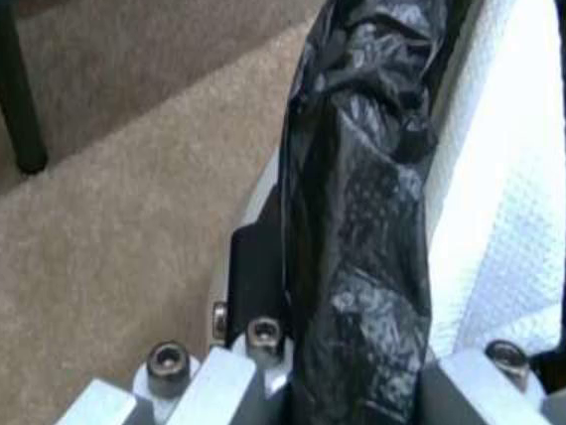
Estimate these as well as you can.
The 3D distance between the surface at 269,60 and the surface at 402,244 comes to 0.490 meters.
Seen from the camera, the surface at 548,128 lies at a depth of 0.142 meters.
The depth of the surface at 31,260 is 0.410 meters.
Relative to the camera, the surface at 140,322 sits at a depth of 0.425 meters.
When the surface at 81,317 and the surface at 402,244 are compared by distance to the camera, the closer is the surface at 402,244.
